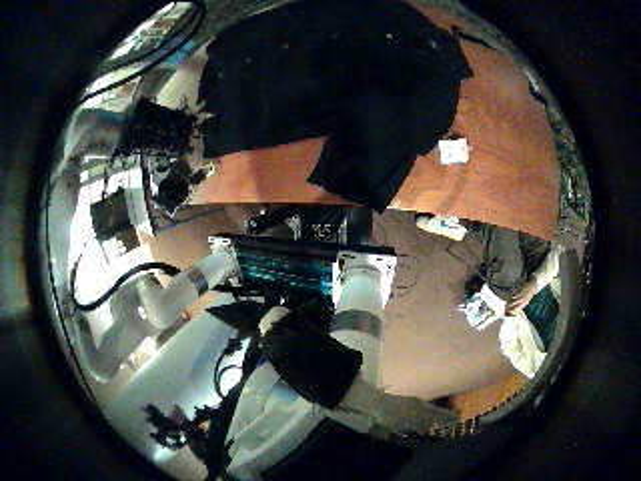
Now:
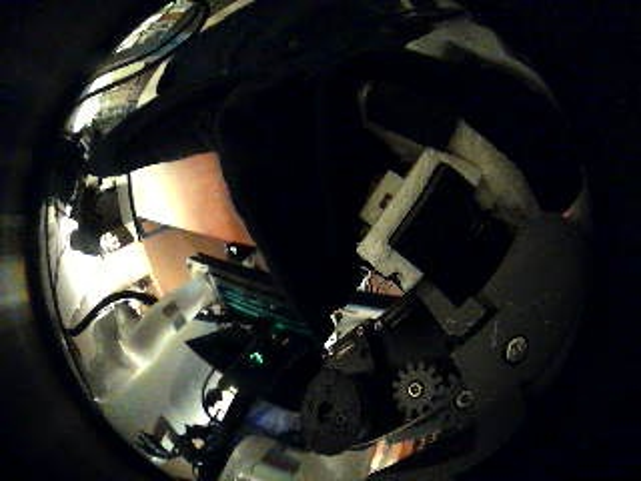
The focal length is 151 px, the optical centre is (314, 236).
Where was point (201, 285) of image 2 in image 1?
[222, 257]
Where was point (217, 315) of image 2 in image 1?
[234, 287]
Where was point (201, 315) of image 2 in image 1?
[220, 286]
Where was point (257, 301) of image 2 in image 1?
[275, 263]
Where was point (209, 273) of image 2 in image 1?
[231, 245]
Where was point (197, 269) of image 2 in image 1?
[219, 244]
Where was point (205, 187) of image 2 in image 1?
[241, 165]
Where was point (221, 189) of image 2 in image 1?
[256, 164]
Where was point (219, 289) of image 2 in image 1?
[239, 260]
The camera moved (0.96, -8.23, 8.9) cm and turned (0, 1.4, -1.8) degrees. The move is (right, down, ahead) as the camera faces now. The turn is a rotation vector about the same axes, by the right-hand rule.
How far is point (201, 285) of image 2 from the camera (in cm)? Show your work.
Match in image 1: (222, 257)
Lens distortion: too large to triangulate
Depth by eye ~ 35.7 cm
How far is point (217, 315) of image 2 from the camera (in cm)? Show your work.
Match in image 1: (234, 287)
Lens distortion: too large to triangulate
Depth by eye ~ 40.8 cm
